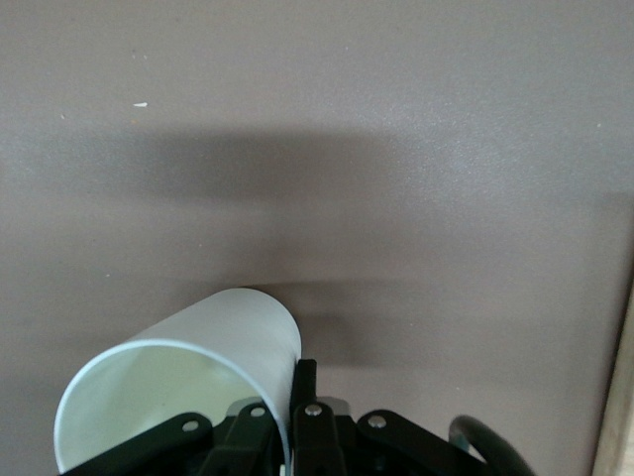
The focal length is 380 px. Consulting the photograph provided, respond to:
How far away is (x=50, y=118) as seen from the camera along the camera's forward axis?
178 mm

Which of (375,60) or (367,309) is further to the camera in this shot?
(367,309)

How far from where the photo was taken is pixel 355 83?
0.164 m

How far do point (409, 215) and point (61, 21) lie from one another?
178 mm

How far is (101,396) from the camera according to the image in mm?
144

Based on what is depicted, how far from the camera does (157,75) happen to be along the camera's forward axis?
0.170 m

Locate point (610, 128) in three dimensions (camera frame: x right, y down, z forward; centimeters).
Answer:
(12.3, -4.7, 16.0)

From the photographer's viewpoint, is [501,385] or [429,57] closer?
[429,57]

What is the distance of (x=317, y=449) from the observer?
92 millimetres

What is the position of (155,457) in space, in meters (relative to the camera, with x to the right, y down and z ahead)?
(-0.042, 0.055, 0.096)

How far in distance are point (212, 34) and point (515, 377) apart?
8.32 inches

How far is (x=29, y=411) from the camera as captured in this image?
210 mm

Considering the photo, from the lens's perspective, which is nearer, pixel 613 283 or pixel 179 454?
pixel 179 454

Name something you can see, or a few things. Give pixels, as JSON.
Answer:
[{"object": "cup", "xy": [199, 358]}]

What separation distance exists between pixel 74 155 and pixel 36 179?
0.024 m

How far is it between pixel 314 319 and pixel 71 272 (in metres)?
0.125

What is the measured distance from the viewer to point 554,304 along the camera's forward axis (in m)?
0.176

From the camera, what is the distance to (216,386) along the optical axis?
198 mm
